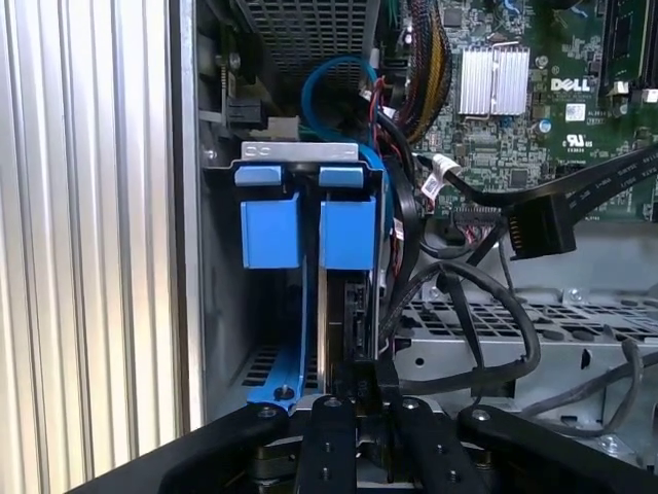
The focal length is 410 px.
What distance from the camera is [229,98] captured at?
164 millimetres

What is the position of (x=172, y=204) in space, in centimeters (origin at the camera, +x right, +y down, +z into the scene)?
(-12.3, -3.7, 31.6)

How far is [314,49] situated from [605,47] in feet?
0.690

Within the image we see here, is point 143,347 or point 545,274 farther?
point 143,347

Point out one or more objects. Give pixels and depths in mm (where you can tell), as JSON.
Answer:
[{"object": "small black wire connector", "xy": [362, 380]}, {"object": "disk", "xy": [349, 235], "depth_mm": 155}]

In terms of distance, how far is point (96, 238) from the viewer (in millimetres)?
318

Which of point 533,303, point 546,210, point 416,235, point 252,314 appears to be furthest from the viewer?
point 533,303

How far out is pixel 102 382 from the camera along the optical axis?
33.2 centimetres

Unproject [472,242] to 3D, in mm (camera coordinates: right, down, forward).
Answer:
(99, -6, 282)

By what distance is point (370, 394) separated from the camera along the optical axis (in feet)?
0.471

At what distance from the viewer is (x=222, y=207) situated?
0.172m

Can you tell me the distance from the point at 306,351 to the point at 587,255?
0.231m

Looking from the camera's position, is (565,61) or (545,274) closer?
(565,61)

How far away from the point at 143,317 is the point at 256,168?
0.230 m

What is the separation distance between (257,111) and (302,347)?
110mm

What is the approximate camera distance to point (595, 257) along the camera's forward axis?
0.986 ft

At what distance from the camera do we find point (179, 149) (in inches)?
5.55

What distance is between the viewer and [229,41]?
0.164m
